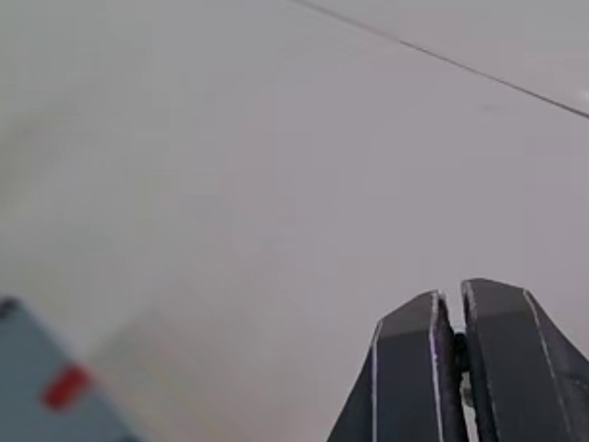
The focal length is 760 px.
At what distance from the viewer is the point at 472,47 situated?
30.7 cm

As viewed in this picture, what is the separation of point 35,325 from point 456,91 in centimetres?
17.6

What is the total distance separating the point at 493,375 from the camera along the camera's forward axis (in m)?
0.070

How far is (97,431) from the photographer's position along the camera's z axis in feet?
0.528

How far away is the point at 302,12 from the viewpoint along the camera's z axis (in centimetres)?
35.4

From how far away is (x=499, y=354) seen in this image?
0.073 metres

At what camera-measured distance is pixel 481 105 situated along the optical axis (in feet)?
0.917

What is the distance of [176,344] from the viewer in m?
0.234

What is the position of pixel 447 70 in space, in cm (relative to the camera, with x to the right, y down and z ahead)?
(6.0, -5.9, 29.9)

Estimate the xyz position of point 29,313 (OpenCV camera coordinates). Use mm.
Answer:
(-62, 22, 188)

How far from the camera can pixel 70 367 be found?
175 mm

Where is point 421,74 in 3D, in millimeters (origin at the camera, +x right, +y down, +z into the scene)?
(51, -58, 301)

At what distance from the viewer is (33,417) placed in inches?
6.59
